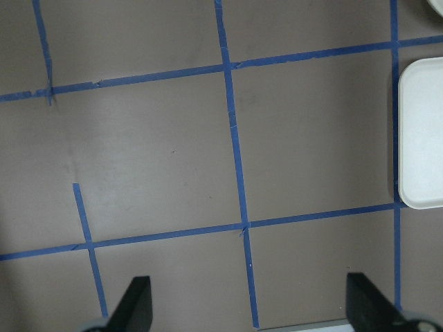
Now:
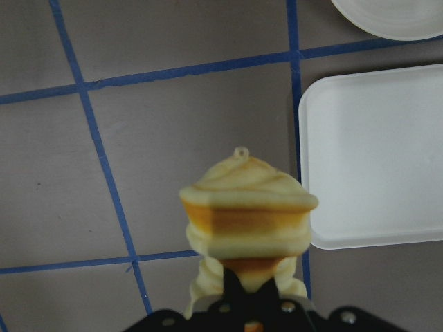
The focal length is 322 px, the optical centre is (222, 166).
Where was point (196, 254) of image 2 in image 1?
[302, 219]
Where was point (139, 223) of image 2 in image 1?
[255, 189]
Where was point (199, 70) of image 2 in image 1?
[322, 54]
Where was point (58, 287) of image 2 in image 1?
[169, 257]
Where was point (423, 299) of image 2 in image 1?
out of view
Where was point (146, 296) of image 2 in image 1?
[250, 263]
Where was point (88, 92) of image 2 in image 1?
[232, 71]
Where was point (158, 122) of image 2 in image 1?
[284, 97]
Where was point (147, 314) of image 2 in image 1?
[248, 285]
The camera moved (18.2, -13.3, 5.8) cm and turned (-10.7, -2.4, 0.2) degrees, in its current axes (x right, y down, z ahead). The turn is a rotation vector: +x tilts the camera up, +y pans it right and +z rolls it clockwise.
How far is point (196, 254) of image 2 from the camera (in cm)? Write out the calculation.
In image 1: (302, 219)
Lens distortion: small
Without the rotation = (302, 219) rotated by (10.7, 2.4, -0.2) degrees = (315, 158)
Parallax in x = 315 - 196 = 119 px
Pixels from centre = 315 - 222 = 93 px
Depth = (focal length × move right - pixels from centre × move ahead) / parallax = (322 × 18.2 - 93 × 5.8) / 119 = (5860.4 - 539.4) / 119 = 5321 / 119 = 44.7 cm
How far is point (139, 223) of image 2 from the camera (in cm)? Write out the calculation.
In image 1: (255, 189)
Lens distortion: small
Without the rotation = (255, 189) rotated by (10.7, 2.4, -0.2) degrees = (269, 128)
Parallax in x = 269 - 139 = 130 px
Pixels from centre = 269 - 222 = 47 px
Depth = (focal length × move right - pixels from centre × move ahead) / parallax = (322 × 18.2 - 47 × 5.8) / 130 = (5860.4 - 272.6) / 130 = 5587.8 / 130 = 43.0 cm
